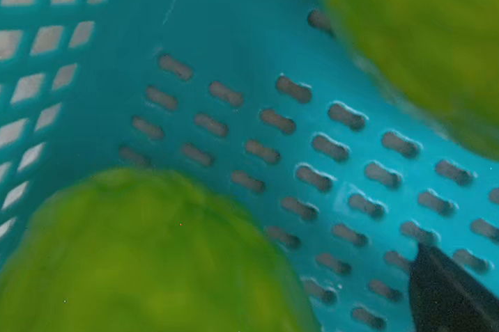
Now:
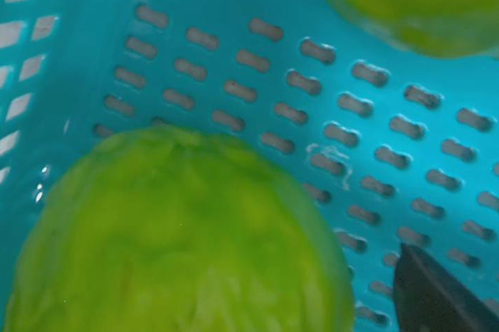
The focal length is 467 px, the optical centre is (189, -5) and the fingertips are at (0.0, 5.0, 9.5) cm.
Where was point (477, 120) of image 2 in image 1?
out of view
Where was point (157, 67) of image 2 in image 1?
[176, 120]
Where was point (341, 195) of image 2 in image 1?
[361, 267]
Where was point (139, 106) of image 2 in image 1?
[154, 159]
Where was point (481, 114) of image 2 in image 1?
out of view
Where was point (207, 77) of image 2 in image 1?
[228, 134]
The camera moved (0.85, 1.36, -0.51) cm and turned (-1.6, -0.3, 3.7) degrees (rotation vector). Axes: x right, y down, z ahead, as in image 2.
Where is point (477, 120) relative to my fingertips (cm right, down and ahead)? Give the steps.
Same point in image 1: out of view, so can't triangulate
Depth ≈ 12.4 cm
Right of the camera ≈ 7.7 cm
Down from the camera ≈ 3.1 cm
Offset = (right, down, depth) - fingertips = (7.7, 3.1, 12.4) - (0.0, 5.0, 9.5) = (7.7, -1.9, 2.9) cm
Would closing now pinch that exact spot? no
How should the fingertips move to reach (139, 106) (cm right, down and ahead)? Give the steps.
Same point in image 1: (154, 159)
Lens distortion: small, but non-square pixels can throw off triangulation
Depth ≈ 13.4 cm
Right of the camera ≈ -1.4 cm
Down from the camera ≈ 3.0 cm
Offset = (right, down, depth) - fingertips = (-1.4, 3.0, 13.4) - (0.0, 5.0, 9.5) = (-1.4, -2.0, 3.9) cm
Would closing now pinch that exact spot? no
